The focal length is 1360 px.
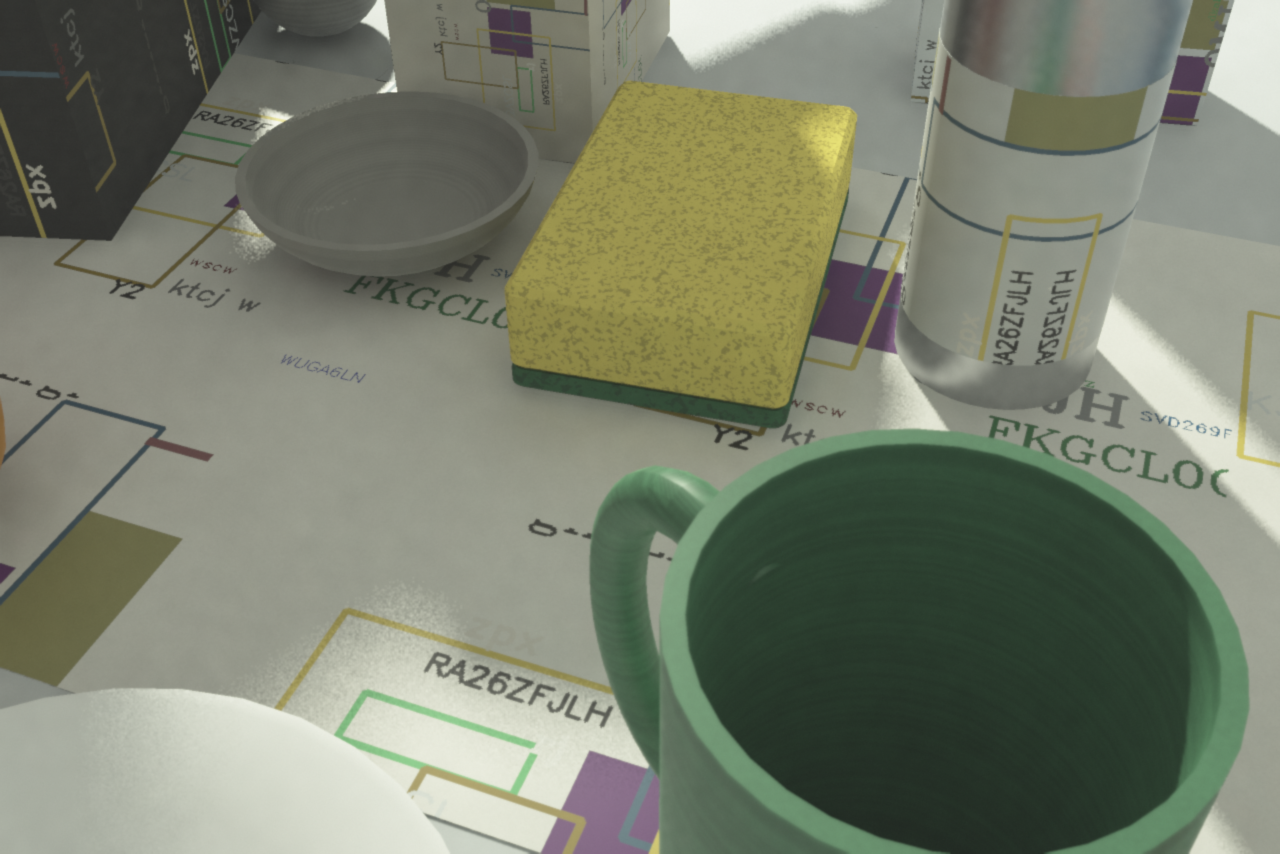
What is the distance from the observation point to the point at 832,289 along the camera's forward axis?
0.394 meters

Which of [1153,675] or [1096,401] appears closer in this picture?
[1153,675]

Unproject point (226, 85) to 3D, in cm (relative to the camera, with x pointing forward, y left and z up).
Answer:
(48.8, 14.8, 12.2)

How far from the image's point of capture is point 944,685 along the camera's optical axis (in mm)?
214

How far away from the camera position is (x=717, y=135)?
396 millimetres

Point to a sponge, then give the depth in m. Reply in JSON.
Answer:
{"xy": [685, 254], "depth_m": 0.351}

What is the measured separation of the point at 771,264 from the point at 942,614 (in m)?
0.160

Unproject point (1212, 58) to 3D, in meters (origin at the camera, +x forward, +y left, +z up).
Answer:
(0.445, -0.187, 0.120)

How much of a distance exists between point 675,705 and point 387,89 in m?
0.376

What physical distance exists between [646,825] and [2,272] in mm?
265

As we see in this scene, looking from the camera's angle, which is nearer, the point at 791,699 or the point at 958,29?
the point at 791,699

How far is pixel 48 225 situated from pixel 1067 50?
0.974ft

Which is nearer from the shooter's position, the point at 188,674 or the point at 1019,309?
the point at 188,674

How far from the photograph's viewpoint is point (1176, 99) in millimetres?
456

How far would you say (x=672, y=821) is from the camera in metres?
0.170

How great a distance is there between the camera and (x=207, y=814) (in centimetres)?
25.6

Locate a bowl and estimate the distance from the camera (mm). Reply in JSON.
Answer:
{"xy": [388, 181], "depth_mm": 432}

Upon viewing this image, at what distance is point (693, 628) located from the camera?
17.5cm

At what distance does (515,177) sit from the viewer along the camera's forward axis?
1.358 feet
